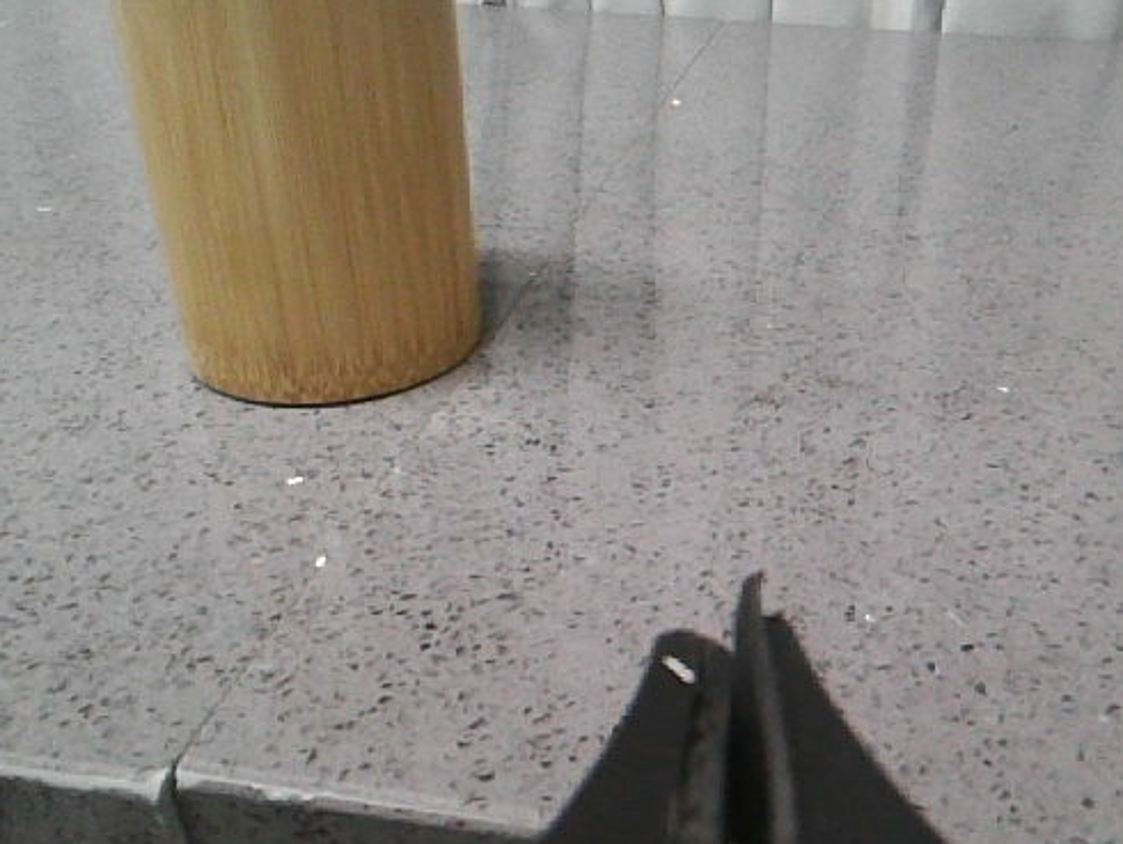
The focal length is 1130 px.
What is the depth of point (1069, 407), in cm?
30.6
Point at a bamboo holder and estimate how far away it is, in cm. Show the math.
Pixel: (289, 136)
Edge pixels: (142, 149), (463, 118)
Span in pixels = √((463 − 142)² + (149 − 118)²) = 322 px
Physical span ≈ 7.6 cm
Distance = focal length × physical span ÷ span in pixels = 1130 × 7.6 ÷ 322 = 26.7 cm
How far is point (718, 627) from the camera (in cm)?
22.5
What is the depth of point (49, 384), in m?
0.302
